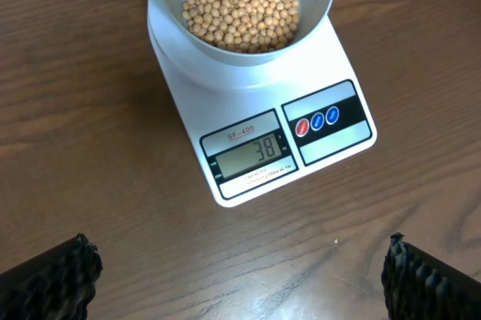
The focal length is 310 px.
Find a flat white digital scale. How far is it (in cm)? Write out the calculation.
Pixel: (187, 88)
Edge pixels: (174, 99), (344, 52)
Apparent span = √((344 − 174)² + (99 − 52)²) = 176 px
Physical span ≈ 15.1 cm
Distance = focal length × physical span / apparent span = 310 × 15.1 / 176 = 26.6 cm
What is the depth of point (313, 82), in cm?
25.9
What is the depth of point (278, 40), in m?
0.23
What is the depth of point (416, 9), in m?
0.30
